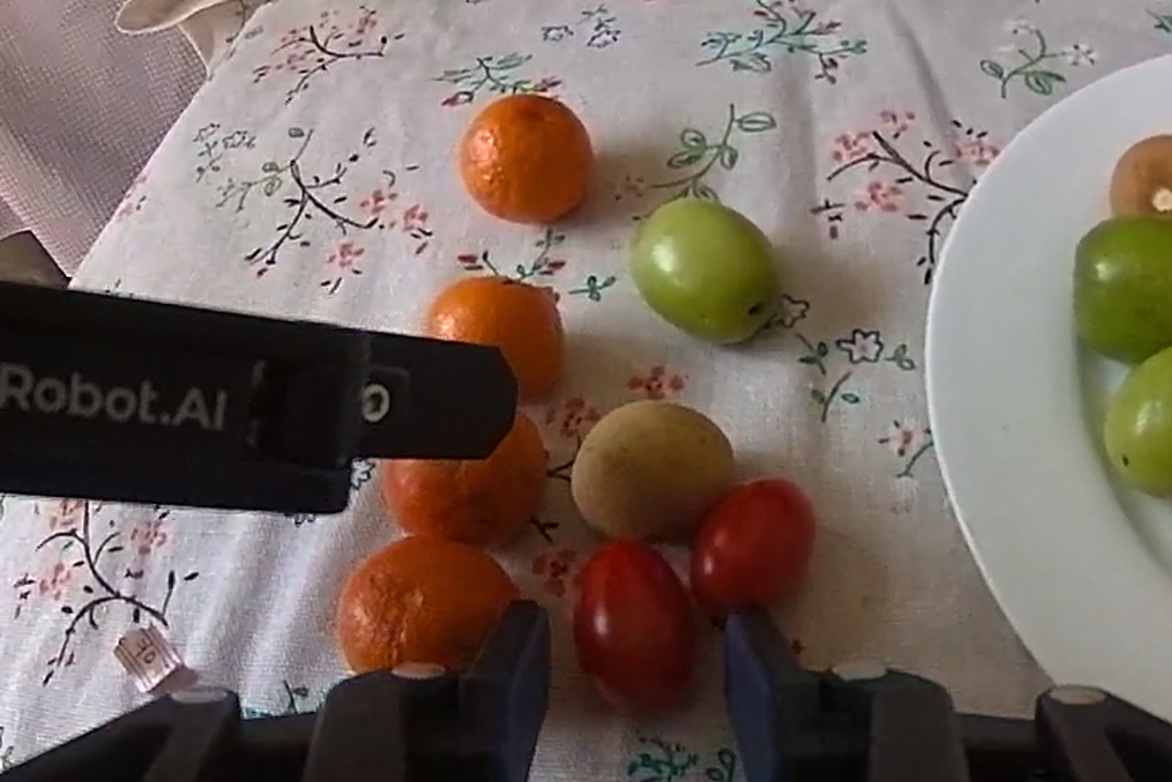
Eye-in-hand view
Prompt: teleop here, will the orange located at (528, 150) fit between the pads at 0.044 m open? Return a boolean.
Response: true

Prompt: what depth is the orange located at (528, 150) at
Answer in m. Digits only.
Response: 0.233

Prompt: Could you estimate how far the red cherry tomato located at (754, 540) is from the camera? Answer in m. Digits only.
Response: 0.168

